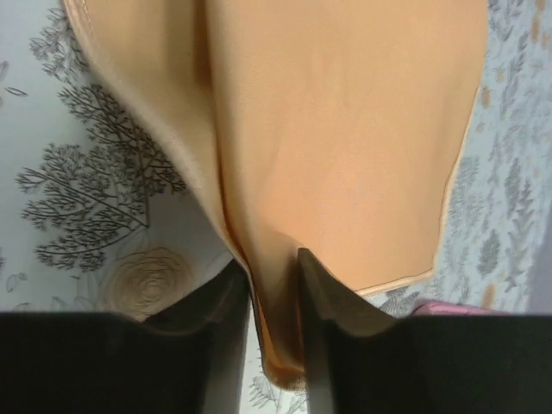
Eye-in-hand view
Operator: Under 3 inches from the camera, the surface at [302, 146]?
A. Yes B. No
Robot: B.
Operator: does the surface at [476, 128] exceed 8 inches in distance from the camera
A. Yes B. No
Robot: A.
Operator: For this image, determine the depth of the surface at [343, 158].
A. 8.2 inches B. 13.4 inches
Robot: A.
Operator: Judge whether the surface at [151, 55] lies more than 8 inches away from the camera.
A. No B. Yes
Robot: A.
Operator: How far does the surface at [24, 49] sit from the surface at [409, 164]?
A. 9.2 inches B. 4.6 inches C. 2.3 inches D. 1.2 inches
Robot: A.
